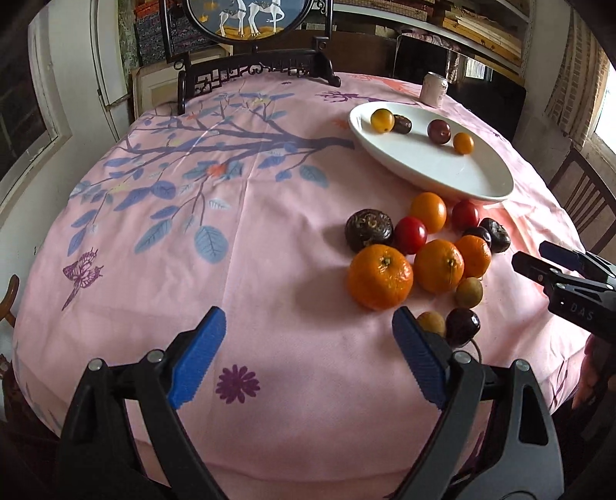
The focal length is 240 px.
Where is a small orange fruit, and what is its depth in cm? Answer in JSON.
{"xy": [379, 280], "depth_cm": 14.0}
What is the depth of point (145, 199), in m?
0.218
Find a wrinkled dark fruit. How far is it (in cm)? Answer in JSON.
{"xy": [369, 226], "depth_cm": 17.8}
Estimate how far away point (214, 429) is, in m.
0.098
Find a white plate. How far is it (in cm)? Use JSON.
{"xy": [480, 176], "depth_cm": 26.8}
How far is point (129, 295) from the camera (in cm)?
14.8
